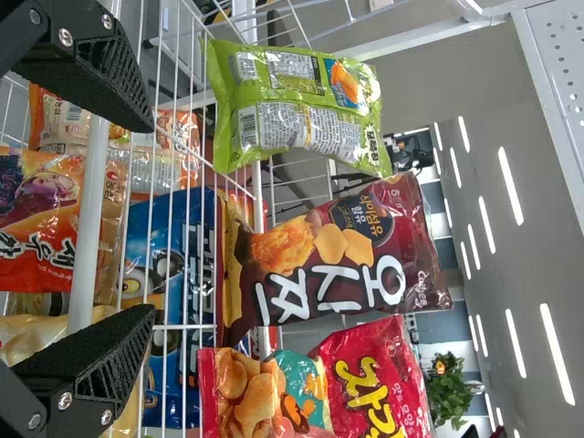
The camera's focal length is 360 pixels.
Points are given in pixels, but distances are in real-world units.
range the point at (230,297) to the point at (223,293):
1.1 cm
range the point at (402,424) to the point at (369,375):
5.0 cm
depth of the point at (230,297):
34.3 cm
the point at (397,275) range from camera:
35.8 cm
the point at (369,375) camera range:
34.3 cm
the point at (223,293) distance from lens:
35.0 cm
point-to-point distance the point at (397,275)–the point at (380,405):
12.1 cm
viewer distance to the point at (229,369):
31.3 cm
